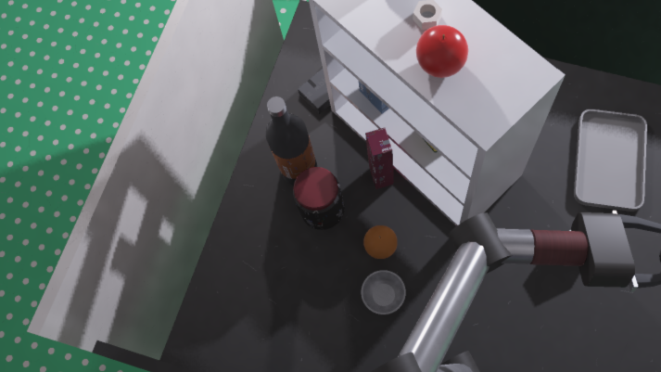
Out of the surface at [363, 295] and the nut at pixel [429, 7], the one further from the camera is the surface at [363, 295].
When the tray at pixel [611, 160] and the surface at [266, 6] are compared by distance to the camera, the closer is the tray at pixel [611, 160].
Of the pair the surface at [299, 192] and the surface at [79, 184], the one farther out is the surface at [79, 184].
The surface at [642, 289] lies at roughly 138 centimetres from the camera.
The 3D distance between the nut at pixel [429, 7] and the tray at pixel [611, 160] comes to 58 centimetres.
